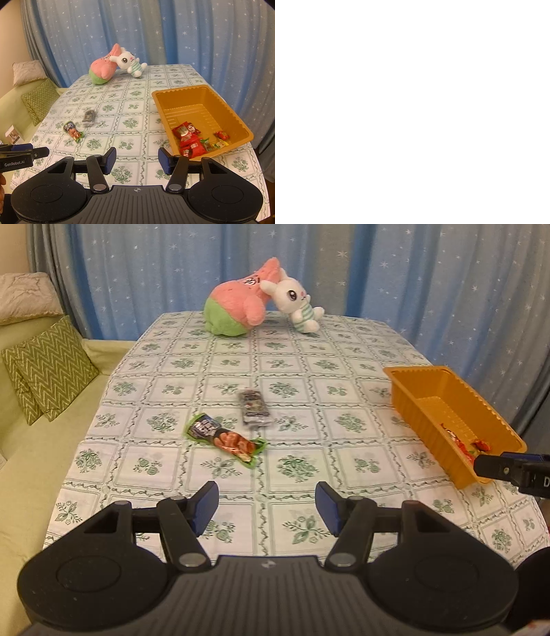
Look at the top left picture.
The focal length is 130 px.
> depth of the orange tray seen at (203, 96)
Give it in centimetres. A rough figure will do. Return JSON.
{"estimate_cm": 41}
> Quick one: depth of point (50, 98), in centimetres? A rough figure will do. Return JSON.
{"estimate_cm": 111}
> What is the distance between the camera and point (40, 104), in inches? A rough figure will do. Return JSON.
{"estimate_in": 40}
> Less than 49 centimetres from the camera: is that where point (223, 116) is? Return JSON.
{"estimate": true}
